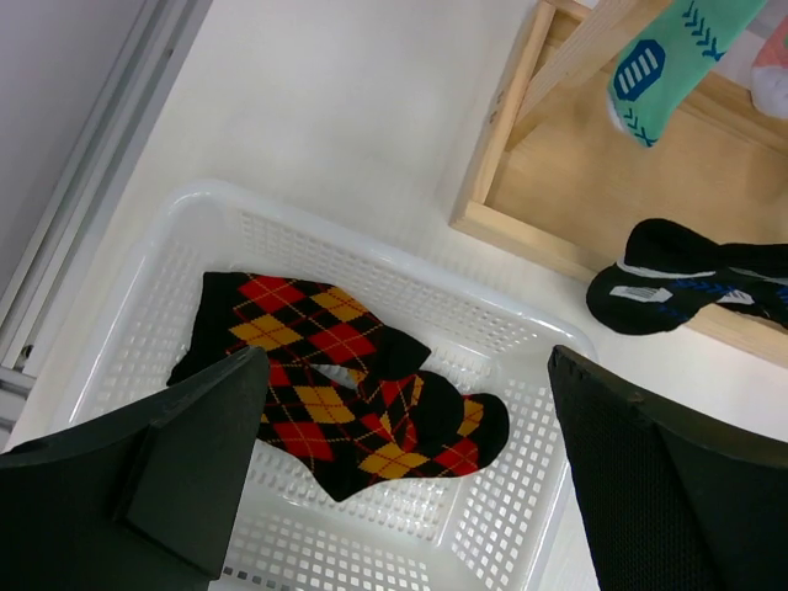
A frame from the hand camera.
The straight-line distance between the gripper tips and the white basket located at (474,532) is 327 millimetres.
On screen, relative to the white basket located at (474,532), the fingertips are higher.
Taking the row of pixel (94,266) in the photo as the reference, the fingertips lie below it.
